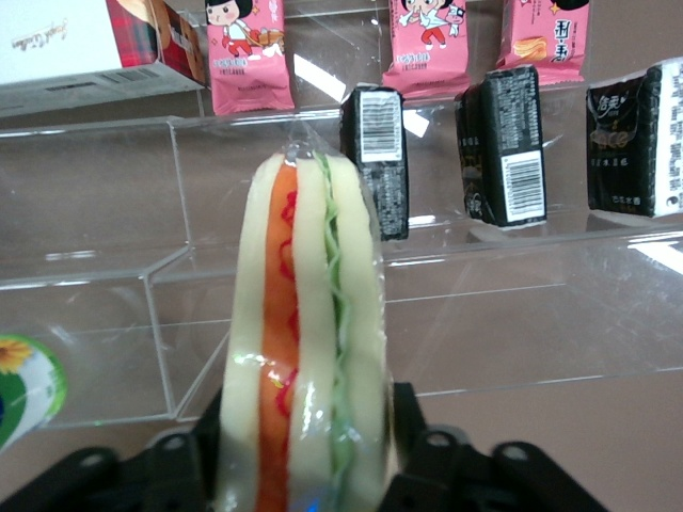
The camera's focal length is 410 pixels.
Find a sandwich. Give the pixel, then the depth in mm.
(303, 341), 132 millimeters
